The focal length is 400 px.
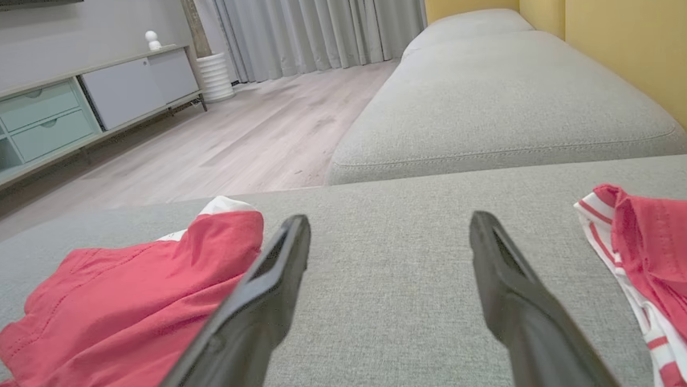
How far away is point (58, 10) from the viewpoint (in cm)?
241.9

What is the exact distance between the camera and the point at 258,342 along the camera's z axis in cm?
7.7

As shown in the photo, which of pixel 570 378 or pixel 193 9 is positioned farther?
pixel 193 9

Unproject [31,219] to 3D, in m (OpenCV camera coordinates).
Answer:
(-1.301, 0.109, 1.757)

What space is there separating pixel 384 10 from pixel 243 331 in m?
3.735

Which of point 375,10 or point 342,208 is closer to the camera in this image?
point 342,208

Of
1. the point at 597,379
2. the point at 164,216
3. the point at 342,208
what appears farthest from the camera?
the point at 164,216

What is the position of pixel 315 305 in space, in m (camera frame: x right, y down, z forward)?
(-0.018, 0.075, 0.267)

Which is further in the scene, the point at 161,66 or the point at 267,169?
the point at 161,66

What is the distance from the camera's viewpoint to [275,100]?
2.947m

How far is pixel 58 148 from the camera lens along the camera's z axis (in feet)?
6.735

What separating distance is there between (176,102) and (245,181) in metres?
1.533

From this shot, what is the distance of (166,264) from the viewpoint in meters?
0.307

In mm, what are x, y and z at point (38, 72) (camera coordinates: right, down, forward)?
(-1671, -664, 2294)

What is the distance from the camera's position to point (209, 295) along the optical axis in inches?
9.88

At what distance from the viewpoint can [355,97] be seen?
2504 mm

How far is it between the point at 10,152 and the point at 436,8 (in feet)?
8.063

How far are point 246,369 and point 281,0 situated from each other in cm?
398.5

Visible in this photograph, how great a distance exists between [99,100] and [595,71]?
2380 millimetres

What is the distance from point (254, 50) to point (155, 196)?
8.549ft

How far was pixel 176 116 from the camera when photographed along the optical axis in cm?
318.4

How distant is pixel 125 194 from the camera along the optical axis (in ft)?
5.828

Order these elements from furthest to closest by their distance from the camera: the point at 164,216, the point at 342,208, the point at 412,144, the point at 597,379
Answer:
the point at 412,144 > the point at 164,216 > the point at 342,208 > the point at 597,379
